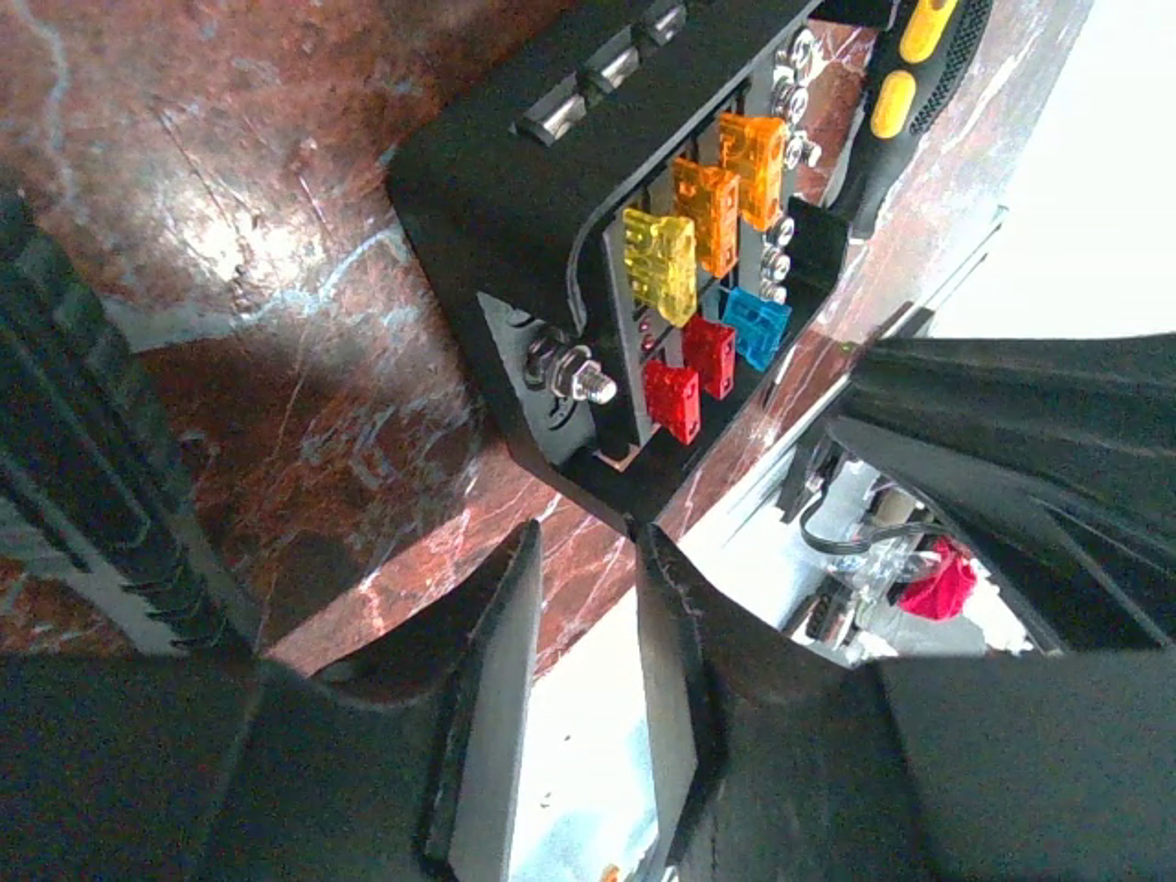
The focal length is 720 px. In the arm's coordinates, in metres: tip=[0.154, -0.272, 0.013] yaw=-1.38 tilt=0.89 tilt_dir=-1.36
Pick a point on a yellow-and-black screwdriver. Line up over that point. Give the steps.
Yellow-and-black screwdriver: at (921, 59)
Going straight down, the gripper lands at: (494, 483)
Error right in the picture: about 0.163 m
Error up in the picture: about 0.043 m
Picture right, in the arm's axes = (cos(yaw), sin(yaw)) = (cos(-1.38), sin(-1.38)) = (0.190, -0.982)
Picture up, in the arm's axes = (-sin(yaw), cos(yaw)) = (0.982, 0.190)
Move = error right * picture right + error up * picture up = 0.163 * (0.190, -0.982) + 0.043 * (0.982, 0.190) = (0.073, -0.152) m
Target = tip + move = (0.154, -0.272) + (0.073, -0.152) = (0.227, -0.424) m
Distance to move = sqrt(0.073^2 + (-0.152)^2) = 0.169 m
Lined up already (within 0.02 m)? 0.169 >= 0.02, so no
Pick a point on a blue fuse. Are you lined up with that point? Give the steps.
Blue fuse: at (757, 320)
Going straight down, the gripper lands at: (494, 483)
Error right in the picture: about 0.049 m
Error up in the picture: about 0.030 m
Picture right, in the arm's axes = (cos(yaw), sin(yaw)) = (cos(-1.38), sin(-1.38)) = (0.190, -0.982)
Picture up, in the arm's axes = (-sin(yaw), cos(yaw)) = (0.982, 0.190)
Move = error right * picture right + error up * picture up = 0.049 * (0.190, -0.982) + 0.030 * (0.982, 0.190) = (0.039, -0.042) m
Target = tip + move = (0.154, -0.272) + (0.039, -0.042) = (0.193, -0.314) m
Distance to move = sqrt(0.039^2 + (-0.042)^2) = 0.057 m
Lined up (within 0.02 m)? 0.057 >= 0.02, so no
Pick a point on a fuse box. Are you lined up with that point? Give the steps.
Fuse box: at (590, 203)
Going straight down, the gripper lands at: (494, 483)
Error right in the picture: about -0.003 m
Error up in the picture: about 0.080 m
Picture right, in the arm's axes = (cos(yaw), sin(yaw)) = (cos(-1.38), sin(-1.38)) = (0.190, -0.982)
Picture up, in the arm's axes = (-sin(yaw), cos(yaw)) = (0.982, 0.190)
Move = error right * picture right + error up * picture up = -0.003 * (0.190, -0.982) + 0.080 * (0.982, 0.190) = (0.078, 0.018) m
Target = tip + move = (0.154, -0.272) + (0.078, 0.018) = (0.232, -0.254) m
Distance to move = sqrt(0.078^2 + 0.018^2) = 0.080 m
Lined up (within 0.02 m)? 0.080 >= 0.02, so no
